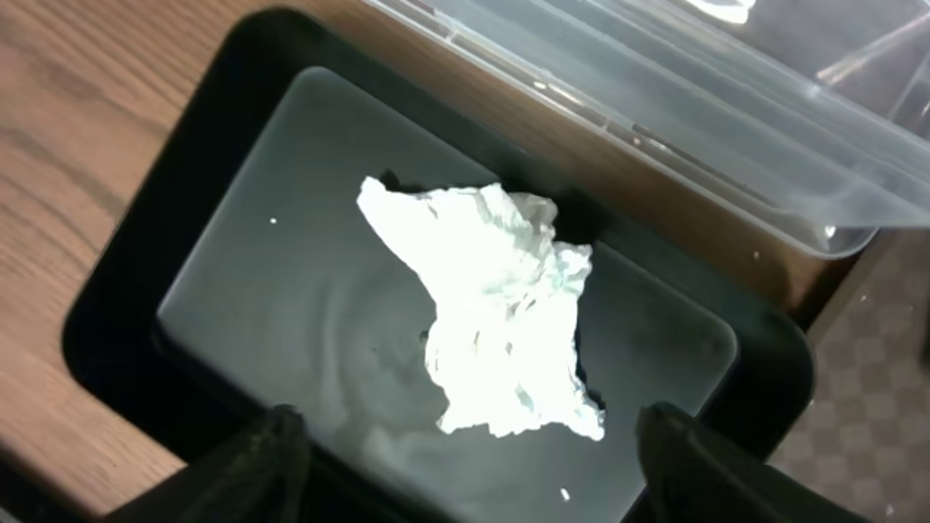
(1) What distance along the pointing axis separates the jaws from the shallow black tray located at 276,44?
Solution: Around 6.4in to go.
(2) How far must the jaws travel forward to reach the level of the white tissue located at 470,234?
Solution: 4.7in ahead.
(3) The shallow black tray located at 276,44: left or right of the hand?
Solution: left
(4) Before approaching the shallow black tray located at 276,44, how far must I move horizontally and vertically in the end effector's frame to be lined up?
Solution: It's 3.4in to the left and 2.7in up in the gripper's frame.
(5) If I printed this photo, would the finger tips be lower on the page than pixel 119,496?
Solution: No.
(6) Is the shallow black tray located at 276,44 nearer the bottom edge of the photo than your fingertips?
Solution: No.
